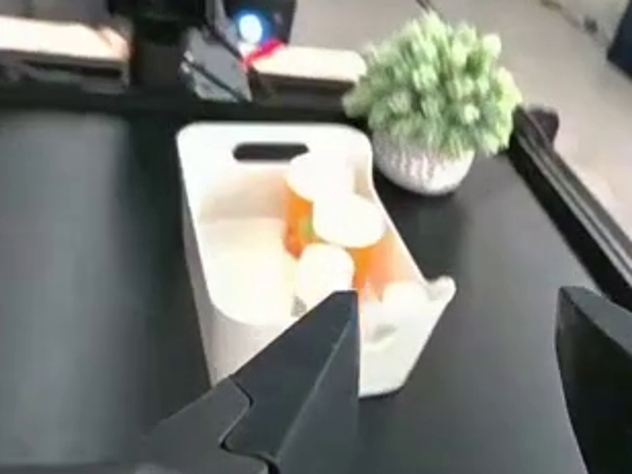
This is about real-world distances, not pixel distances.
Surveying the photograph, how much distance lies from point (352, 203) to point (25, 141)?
28.8 cm

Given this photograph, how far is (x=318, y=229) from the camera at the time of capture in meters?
0.43

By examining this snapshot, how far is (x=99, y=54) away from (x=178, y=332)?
37.0 cm

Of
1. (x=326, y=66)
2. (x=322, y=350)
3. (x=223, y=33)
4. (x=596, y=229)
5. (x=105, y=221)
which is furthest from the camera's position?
(x=326, y=66)

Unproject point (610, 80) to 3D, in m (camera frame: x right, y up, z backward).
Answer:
(1.589, 0.845, -3.392)

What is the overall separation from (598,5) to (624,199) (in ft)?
8.29

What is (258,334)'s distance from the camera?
351mm

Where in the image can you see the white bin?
(295, 246)

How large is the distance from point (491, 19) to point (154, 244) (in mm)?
3827

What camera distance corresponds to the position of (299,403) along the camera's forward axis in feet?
0.23

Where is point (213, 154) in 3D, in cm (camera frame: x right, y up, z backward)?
(-7.1, 6.0, -49.3)

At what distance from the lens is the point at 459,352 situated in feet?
1.47

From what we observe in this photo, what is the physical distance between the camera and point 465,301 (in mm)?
491

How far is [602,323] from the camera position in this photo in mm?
86

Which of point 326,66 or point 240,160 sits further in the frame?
point 326,66

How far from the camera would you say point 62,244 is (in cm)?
48.0

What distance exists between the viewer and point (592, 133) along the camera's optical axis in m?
2.80

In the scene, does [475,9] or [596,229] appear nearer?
[596,229]
